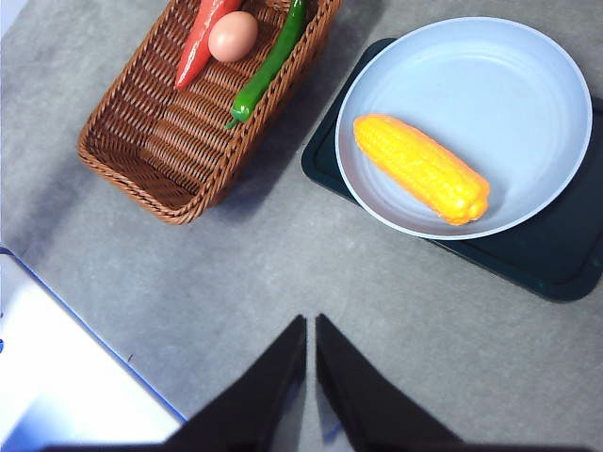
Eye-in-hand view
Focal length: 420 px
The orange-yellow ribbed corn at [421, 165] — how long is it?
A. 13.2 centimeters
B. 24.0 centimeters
A.
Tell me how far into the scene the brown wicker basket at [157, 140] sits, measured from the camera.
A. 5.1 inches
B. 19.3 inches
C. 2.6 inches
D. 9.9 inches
B.
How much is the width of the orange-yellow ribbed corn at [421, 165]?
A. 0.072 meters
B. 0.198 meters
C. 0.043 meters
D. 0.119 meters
C.
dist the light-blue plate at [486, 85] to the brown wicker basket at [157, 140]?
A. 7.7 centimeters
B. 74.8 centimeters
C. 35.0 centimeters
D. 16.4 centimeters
C.
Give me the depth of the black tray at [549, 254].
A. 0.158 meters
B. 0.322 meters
B.
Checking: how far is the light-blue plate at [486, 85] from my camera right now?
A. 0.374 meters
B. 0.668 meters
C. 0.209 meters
A.
